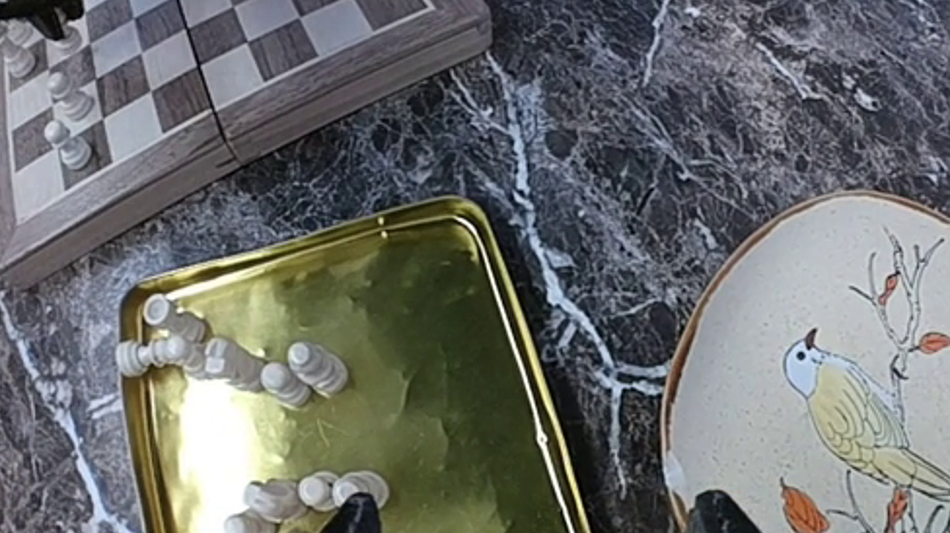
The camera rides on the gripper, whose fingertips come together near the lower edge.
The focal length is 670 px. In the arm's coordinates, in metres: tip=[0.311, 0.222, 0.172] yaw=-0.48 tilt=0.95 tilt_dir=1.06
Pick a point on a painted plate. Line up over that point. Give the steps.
Painted plate: pixel (871, 390)
Where the gripper would land: (521, 527)
Offset right in the image ≈ 0.147 m
Offset up in the image ≈ 0.046 m
Image right, in the arm's axes = (cos(yaw), sin(yaw)) = (cos(-0.48), sin(-0.48)) = (0.887, -0.462)
Image up, in the arm's axes = (-sin(yaw), cos(yaw)) = (0.462, 0.887)
Move = offset right × image right + offset up × image up = 0.147 × (0.887, -0.462) + 0.046 × (0.462, 0.887) = (0.152, -0.027) m
New position = tip + move = (0.311, 0.222) + (0.152, -0.027) = (0.463, 0.195) m
Length of the move = √(0.152² + (-0.027)²) = 0.154 m
Lined up before the move (within 0.02 m)? 0.154 ≥ 0.02, so no
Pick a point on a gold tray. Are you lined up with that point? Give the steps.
Gold tray: pixel (403, 292)
Where the gripper would land: (521, 527)
Offset right in the image ≈ -0.050 m
Offset up in the image ≈ 0.097 m
Image right, in the arm's axes = (cos(yaw), sin(yaw)) = (cos(-0.48), sin(-0.48)) = (0.887, -0.462)
Image up, in the arm's axes = (-sin(yaw), cos(yaw)) = (0.462, 0.887)
Move = offset right × image right + offset up × image up = -0.050 × (0.887, -0.462) + 0.097 × (0.462, 0.887) = (0.000, 0.109) m
New position = tip + move = (0.311, 0.222) + (0.000, 0.109) = (0.311, 0.331) m
Length of the move = √(0.000² + 0.109²) = 0.109 m
Lined up (within 0.02 m)? 0.109 ≥ 0.02, so no
